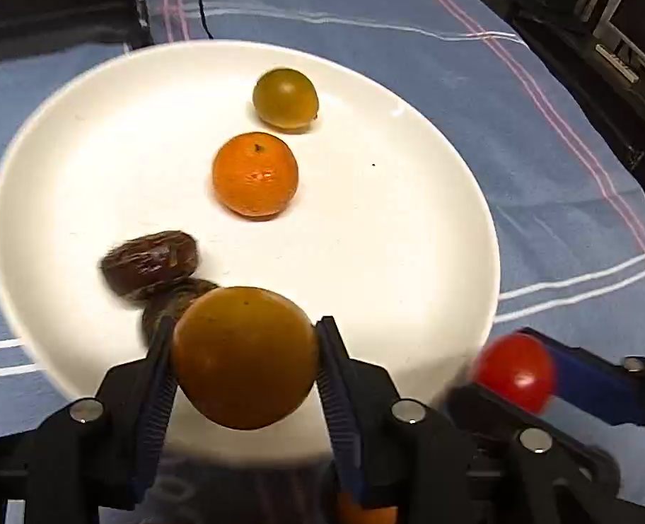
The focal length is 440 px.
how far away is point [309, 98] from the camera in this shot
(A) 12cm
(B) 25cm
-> (B) 25cm
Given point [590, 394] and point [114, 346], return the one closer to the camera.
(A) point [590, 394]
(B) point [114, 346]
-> (A) point [590, 394]
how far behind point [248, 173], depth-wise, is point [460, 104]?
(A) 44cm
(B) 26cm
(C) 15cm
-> (C) 15cm
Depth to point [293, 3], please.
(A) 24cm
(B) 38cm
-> (B) 38cm
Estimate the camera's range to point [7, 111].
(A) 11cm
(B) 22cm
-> (B) 22cm
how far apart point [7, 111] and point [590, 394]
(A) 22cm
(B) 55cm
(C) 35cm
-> (C) 35cm
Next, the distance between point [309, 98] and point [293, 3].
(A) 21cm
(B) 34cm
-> (A) 21cm
